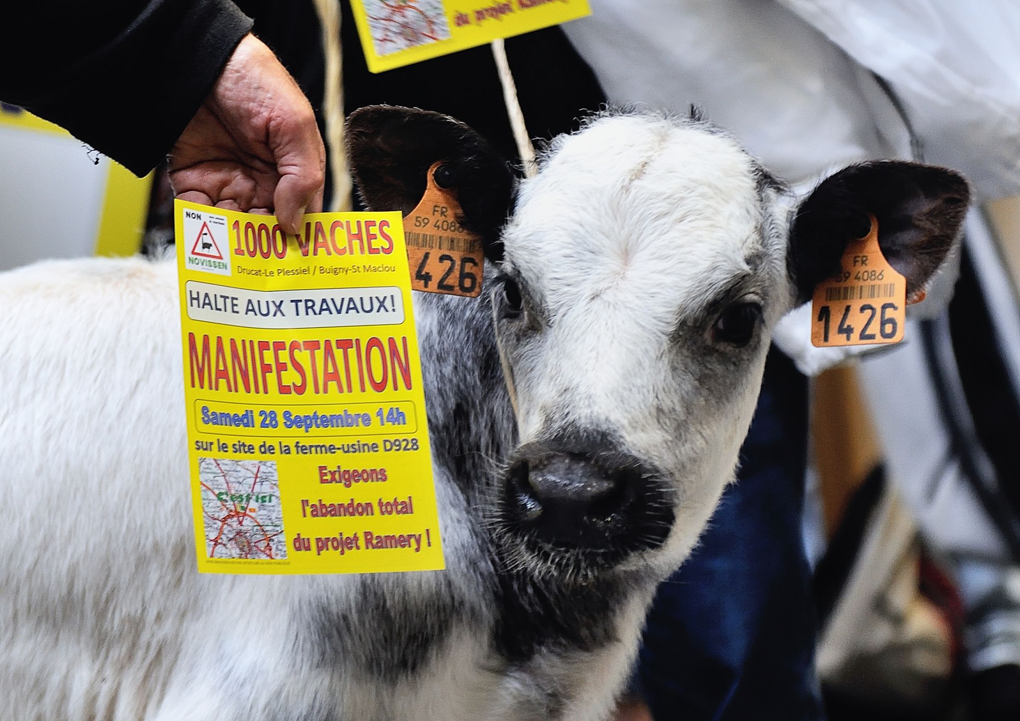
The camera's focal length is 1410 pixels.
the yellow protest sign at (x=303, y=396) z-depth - 76.5 cm.
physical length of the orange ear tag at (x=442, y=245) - 7.9 cm.
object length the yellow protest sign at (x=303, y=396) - 19.4 cm.
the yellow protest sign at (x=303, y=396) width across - 12.9 cm.
